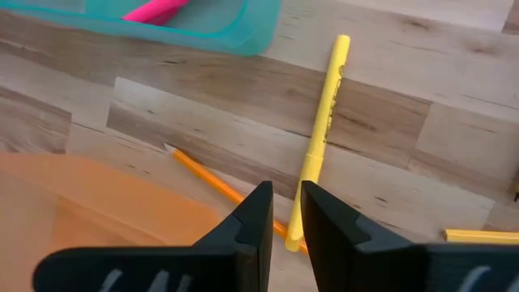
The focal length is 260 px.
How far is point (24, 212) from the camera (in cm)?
22.6
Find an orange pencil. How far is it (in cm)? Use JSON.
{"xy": [179, 155], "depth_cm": 19.9}
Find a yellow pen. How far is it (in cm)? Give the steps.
Location: (310, 171)
Edges: (291, 249), (344, 35)
Apparent span = √((344 - 291)² + (249 - 35)²) = 220 px
True span ≈ 13.9 cm
Distance from the camera = focal length × true span / apparent span = 260 × 13.9 / 220 = 16.4 cm
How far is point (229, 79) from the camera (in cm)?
19.0
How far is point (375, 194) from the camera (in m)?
0.167
